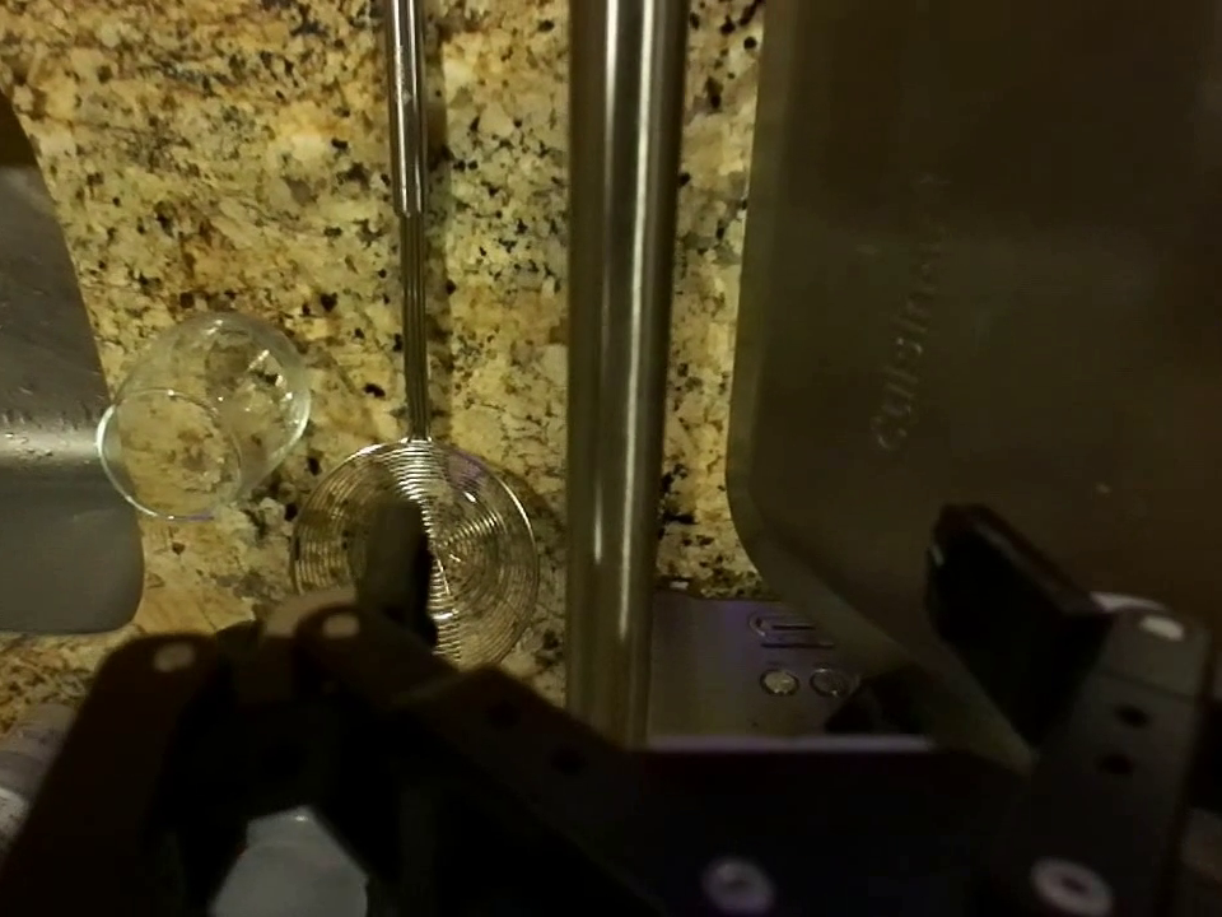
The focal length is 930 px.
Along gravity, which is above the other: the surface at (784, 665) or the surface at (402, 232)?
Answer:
The surface at (784, 665).
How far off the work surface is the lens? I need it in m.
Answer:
0.464 meters.
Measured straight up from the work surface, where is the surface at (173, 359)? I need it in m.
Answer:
0.032 meters.
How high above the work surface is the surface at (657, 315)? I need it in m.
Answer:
0.296 meters.
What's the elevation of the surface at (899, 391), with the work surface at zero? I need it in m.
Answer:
0.203 meters.
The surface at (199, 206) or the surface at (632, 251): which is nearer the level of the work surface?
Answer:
The surface at (199, 206).
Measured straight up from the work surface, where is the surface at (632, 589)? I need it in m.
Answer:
0.296 meters.
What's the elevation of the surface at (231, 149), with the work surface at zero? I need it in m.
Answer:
0.000 meters.
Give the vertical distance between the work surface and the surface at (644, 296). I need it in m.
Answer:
0.297 meters.
